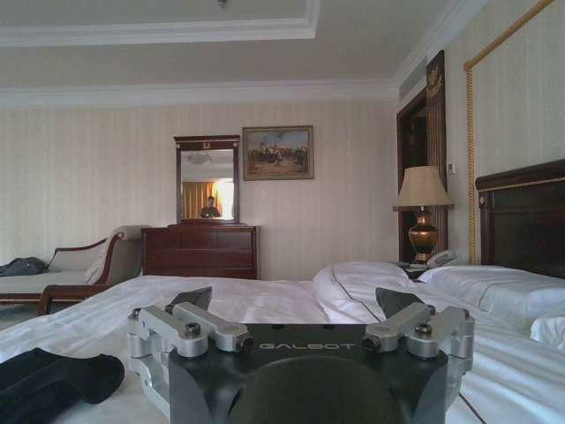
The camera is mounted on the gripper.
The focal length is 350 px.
Is the camera more than 200 cm away from point (214, 271)?
yes
does the camera sit more than 500 cm from point (470, 78)
no
How far from the camera would you say point (116, 392) is (cm)? Answer in a sentence.
It's roughly 70 cm from the lens.
Give me the depth of point (281, 85). Use cm. Answer in a sentence.
I'd estimate 390 cm.
Who's closer to the camera, point (331, 49) or point (124, 78)? Answer in a sentence.
Point (331, 49) is the nearer one.
Depth estimate for point (309, 33), please. Use cm. Tell me briefly.
Around 291 cm.
